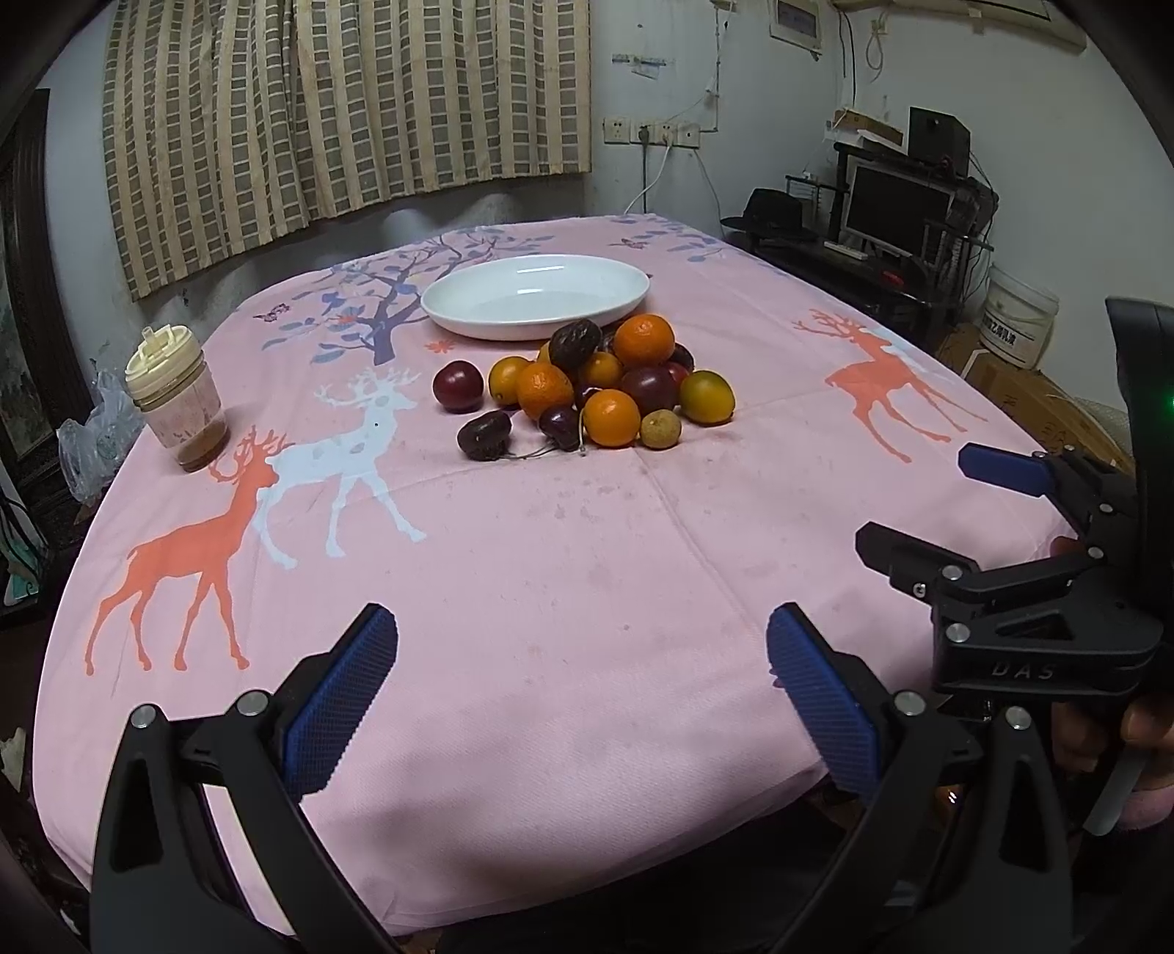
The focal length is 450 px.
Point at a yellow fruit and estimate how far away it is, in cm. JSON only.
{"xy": [706, 398], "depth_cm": 30.3}
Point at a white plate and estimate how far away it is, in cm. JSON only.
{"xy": [507, 299], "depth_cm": 50.6}
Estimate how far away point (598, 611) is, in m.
0.206
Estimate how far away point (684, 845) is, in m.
0.129
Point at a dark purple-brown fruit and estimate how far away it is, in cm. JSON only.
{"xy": [458, 385], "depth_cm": 32.4}
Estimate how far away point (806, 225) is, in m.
1.272
